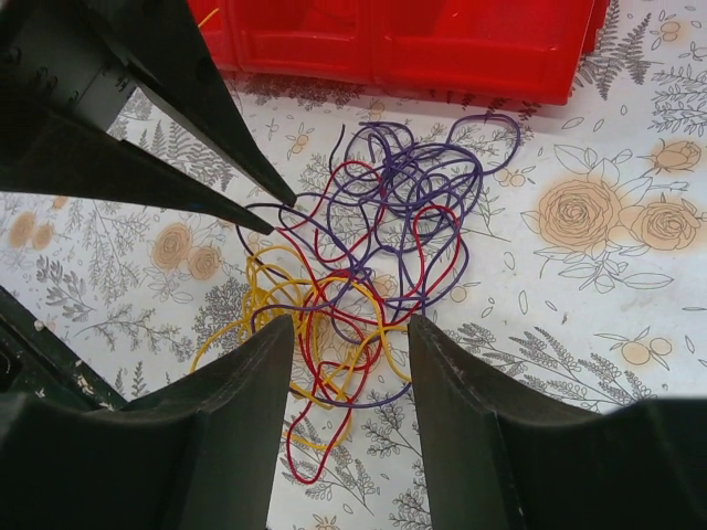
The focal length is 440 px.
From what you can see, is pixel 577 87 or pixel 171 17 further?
pixel 577 87

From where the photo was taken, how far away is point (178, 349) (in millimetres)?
310

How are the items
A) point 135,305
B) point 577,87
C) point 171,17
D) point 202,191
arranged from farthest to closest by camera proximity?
1. point 135,305
2. point 577,87
3. point 202,191
4. point 171,17

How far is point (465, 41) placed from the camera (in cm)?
24.0

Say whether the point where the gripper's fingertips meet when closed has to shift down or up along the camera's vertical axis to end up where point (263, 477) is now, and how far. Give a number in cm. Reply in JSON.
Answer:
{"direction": "down", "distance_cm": 3.0}

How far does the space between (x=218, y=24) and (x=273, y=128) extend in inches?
3.48

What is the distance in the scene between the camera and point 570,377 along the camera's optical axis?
21.1 centimetres

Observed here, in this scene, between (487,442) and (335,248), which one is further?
(335,248)

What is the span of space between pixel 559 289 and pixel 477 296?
0.137 feet

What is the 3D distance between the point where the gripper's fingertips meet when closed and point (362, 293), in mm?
112

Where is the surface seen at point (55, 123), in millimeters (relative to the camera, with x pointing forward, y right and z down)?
(100, -70, -34)

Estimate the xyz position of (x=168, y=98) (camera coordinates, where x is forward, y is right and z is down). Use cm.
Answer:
(13.1, -5.7, -5.2)

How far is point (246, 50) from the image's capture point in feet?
1.063

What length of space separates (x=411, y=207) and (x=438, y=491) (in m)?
0.195

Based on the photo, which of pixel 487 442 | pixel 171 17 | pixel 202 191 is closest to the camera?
pixel 487 442

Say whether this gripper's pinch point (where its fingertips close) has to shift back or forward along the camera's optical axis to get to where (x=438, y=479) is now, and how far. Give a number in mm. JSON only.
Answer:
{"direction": "back", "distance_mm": 50}

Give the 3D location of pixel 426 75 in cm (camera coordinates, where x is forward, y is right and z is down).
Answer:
(26.2, 4.4, -11.8)

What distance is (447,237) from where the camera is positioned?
0.845 feet

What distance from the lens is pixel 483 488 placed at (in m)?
0.064

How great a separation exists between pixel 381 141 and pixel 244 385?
0.242 m

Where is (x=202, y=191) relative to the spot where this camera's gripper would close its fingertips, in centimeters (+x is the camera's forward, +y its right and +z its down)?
(0.8, -5.4, -4.8)

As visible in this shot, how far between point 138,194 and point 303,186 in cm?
18.2

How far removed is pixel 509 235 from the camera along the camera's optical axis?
0.801 ft

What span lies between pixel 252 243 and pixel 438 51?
0.574ft

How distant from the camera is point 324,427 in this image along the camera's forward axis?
25.1 cm

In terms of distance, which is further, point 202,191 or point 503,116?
point 503,116

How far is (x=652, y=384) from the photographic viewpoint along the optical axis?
0.197 m
